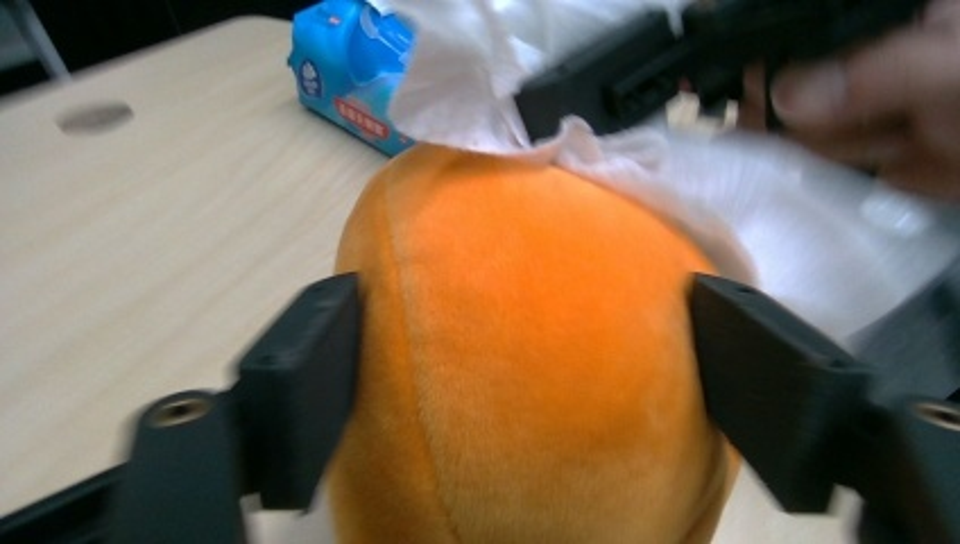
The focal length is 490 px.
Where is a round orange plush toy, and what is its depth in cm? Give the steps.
Position in the image: (530, 436)
Edges: (363, 344), (691, 344)
Size in the image = 691 - 363 = 328 px
Actual size ≈ 6.0 cm
Depth = focal length * actual size / size in the image = 490 * 6.0 / 328 = 9.0 cm
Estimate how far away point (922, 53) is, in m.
0.121
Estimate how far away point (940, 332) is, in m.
1.048
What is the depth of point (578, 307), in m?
0.102
